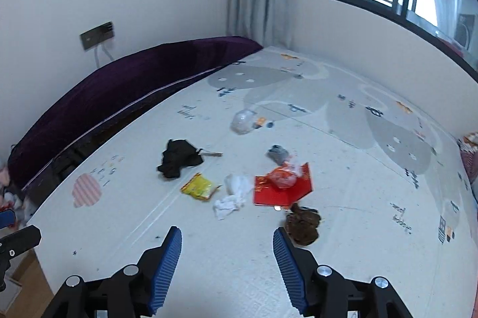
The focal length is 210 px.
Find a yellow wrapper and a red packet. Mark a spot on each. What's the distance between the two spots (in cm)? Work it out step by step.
Yellow wrapper: pixel (198, 187), depth ~ 48.3 cm
Red packet: pixel (267, 193), depth ~ 49.3 cm
Difference across the image ~ 16.6 cm
Depth difference = 49.3 - 48.3 = 1.0 cm
Distance = sqrt(difference across the image**2 + depth difference**2) = sqrt(16.6**2 + 1.0**2) = 16.6 cm
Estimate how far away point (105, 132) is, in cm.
69.2
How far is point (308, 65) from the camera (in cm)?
100.4
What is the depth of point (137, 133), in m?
0.654
